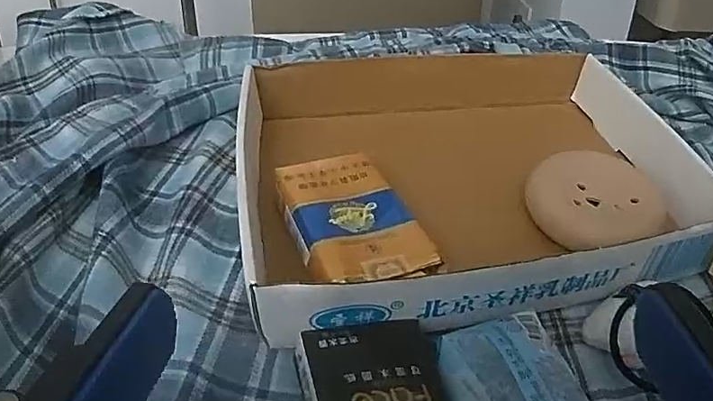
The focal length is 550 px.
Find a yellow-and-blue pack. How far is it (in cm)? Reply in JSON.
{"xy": [354, 232], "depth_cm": 24.4}
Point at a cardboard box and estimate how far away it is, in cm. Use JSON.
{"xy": [459, 131], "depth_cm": 35.7}
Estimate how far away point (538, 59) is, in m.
0.378
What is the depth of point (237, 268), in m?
0.250
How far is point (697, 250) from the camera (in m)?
0.241
